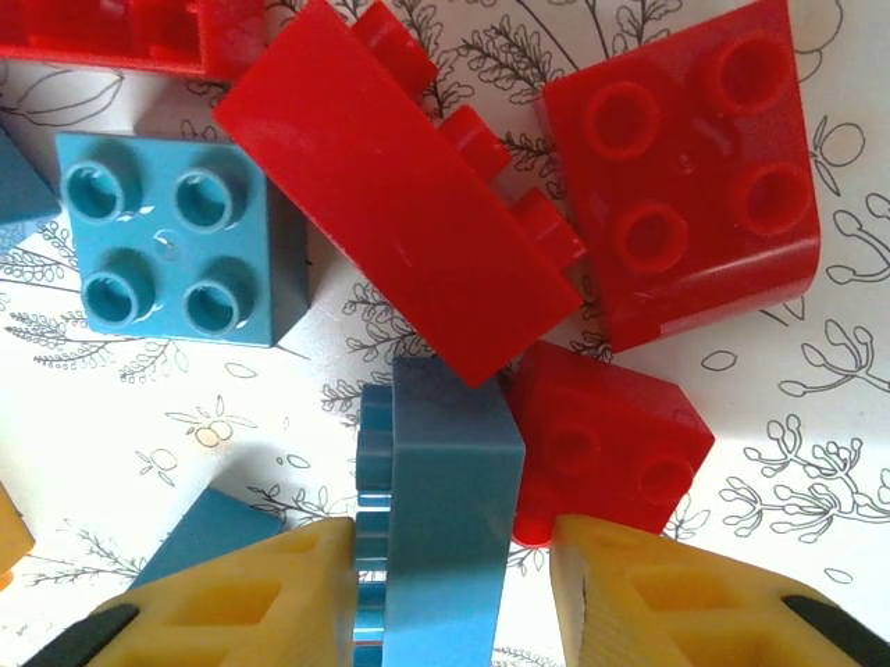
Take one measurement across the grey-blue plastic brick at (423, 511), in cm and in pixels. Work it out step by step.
Physical size ≈ 2.4 cm
Endpoints: (358, 511), (514, 513)
Size in pixels = √((514 - 358)² + (513 - 511)²) = 156 px
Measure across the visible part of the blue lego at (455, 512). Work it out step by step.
Physical size ≈ 2.4 cm
Endpoints: (358, 511), (514, 513)
Size in pixels = √((514 - 358)² + (513 - 511)²) = 156 px
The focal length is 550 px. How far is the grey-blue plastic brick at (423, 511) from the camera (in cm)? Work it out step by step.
Depth = focal length × physical size / size in pixels = 550 × 2.4 / 156 = 8.5 cm
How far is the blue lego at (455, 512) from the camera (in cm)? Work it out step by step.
Depth = focal length × physical size / size in pixels = 550 × 2.4 / 156 = 8.5 cm
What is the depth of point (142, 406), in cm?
11.6
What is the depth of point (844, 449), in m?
0.11
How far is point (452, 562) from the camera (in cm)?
8.4
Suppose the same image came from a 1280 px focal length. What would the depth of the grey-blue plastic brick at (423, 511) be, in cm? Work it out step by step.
Depth = focal length × physical size / size in pixels = 1280 × 2.4 / 156 = 19.7 cm
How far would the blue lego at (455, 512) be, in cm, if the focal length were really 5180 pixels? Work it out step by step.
Depth = focal length × physical size / size in pixels = 5180 × 2.4 / 156 = 79.7 cm
